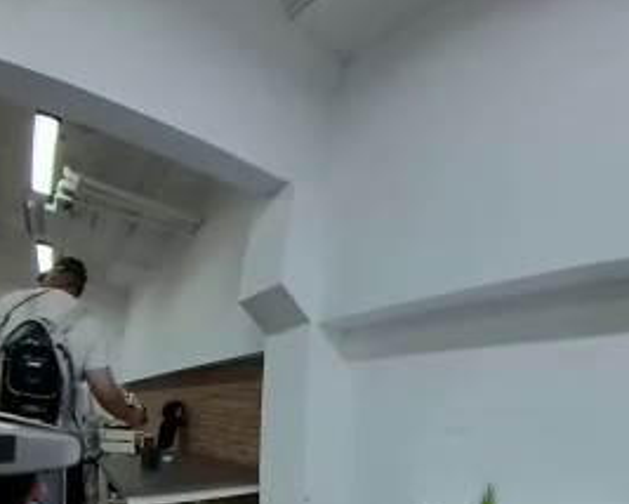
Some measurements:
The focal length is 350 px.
Order the spot at (401, 375) and the spot at (140, 241) by distance to the camera: which is closest? Answer in JSON. Answer: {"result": "spot at (401, 375)"}
Say which is more distant from the camera: the spot at (272, 498) or the spot at (500, 121). Answer in JSON. Answer: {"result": "spot at (272, 498)"}
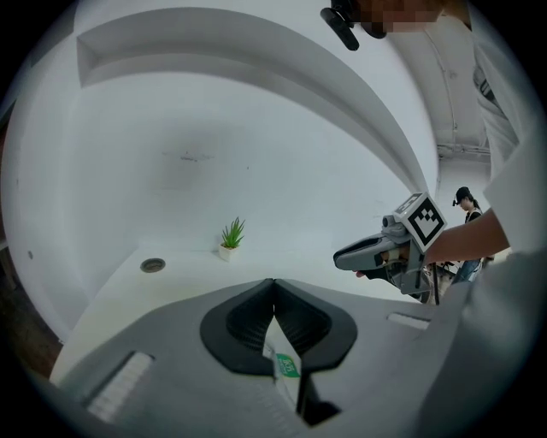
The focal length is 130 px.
Order the spot at (326, 126) and the spot at (189, 163) by distance to the camera: which is closest? Answer in JSON. Answer: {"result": "spot at (189, 163)"}
Say which is more distant from the camera: the spot at (189, 287) or the spot at (251, 201). Answer in JSON. Answer: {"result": "spot at (251, 201)"}
